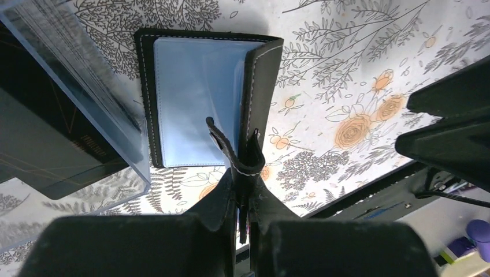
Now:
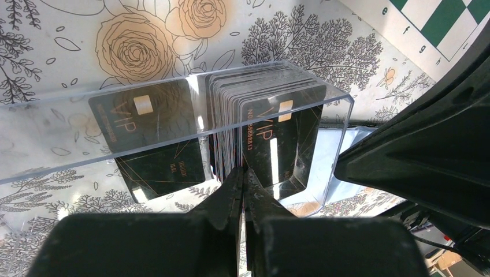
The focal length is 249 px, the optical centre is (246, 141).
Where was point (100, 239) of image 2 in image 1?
on the gripper
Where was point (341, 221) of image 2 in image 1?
on the gripper
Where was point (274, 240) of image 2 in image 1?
on the gripper
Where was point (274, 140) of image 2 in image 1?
out of view
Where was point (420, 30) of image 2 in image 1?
out of view
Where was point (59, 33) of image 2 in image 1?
out of view
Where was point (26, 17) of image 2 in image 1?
out of view
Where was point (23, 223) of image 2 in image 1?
out of view
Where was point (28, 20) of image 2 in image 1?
out of view
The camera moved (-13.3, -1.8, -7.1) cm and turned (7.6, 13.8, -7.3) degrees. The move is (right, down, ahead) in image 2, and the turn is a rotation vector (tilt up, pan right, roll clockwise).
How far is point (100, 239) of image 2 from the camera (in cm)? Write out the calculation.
Same point in image 1: it moves with the camera, so can't triangulate
Depth ≈ 3.2 cm
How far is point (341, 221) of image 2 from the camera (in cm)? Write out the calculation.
Same point in image 1: it moves with the camera, so can't triangulate
Depth ≈ 3.3 cm
